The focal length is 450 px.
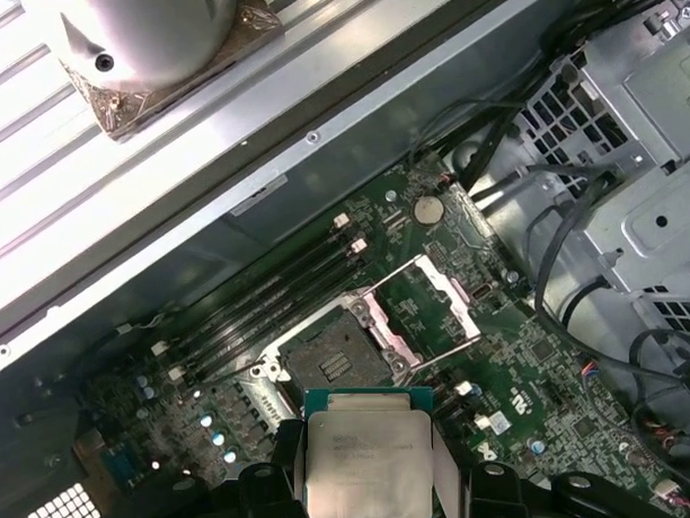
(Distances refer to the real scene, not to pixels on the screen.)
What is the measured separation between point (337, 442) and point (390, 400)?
24 millimetres

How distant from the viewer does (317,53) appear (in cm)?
34.2

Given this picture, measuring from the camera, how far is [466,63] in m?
0.206

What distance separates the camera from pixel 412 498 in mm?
149

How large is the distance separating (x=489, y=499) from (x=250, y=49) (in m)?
0.339

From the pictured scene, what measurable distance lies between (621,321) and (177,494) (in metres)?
0.322

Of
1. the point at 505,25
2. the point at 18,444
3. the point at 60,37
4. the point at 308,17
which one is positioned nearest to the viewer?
the point at 505,25

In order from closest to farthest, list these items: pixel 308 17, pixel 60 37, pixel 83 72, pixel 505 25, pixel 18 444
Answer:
pixel 505 25 → pixel 18 444 → pixel 60 37 → pixel 83 72 → pixel 308 17

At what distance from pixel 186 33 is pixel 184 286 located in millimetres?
174

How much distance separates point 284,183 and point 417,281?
13.4 centimetres

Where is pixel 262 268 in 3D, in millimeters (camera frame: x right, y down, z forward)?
(-57, 6, 310)

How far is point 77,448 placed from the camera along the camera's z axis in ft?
0.906

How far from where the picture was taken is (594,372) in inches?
11.63

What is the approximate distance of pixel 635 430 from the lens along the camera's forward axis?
28.4 centimetres

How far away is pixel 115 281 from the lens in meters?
0.163

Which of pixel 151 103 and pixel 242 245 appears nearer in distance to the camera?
pixel 242 245

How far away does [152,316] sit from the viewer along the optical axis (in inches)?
11.35

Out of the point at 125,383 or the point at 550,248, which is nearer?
the point at 550,248

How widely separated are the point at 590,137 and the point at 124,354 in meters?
0.332

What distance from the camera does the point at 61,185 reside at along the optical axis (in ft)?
1.110

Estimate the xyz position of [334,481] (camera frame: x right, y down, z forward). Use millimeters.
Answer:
(-4, 75, 149)

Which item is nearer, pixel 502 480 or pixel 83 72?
pixel 502 480

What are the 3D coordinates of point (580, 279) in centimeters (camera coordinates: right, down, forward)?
(16.8, 1.5, 31.9)
